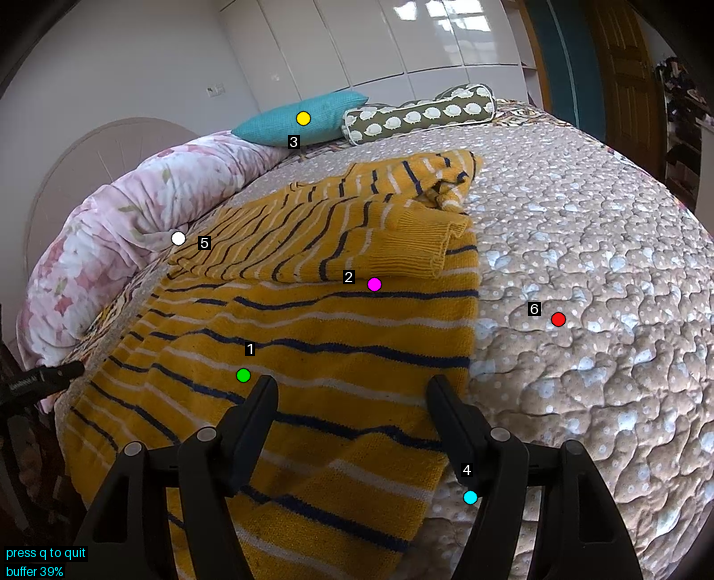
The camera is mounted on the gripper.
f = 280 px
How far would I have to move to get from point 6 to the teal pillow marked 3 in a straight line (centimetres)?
82.1 cm
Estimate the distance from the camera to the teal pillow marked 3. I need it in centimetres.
65.9 cm
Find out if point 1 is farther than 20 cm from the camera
no
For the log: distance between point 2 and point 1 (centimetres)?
9.7 cm
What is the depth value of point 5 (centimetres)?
60.1 cm
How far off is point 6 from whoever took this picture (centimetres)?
12.0 cm
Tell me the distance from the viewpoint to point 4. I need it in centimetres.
8.1 cm
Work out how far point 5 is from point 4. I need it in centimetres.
76.8 cm
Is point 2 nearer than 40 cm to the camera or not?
yes
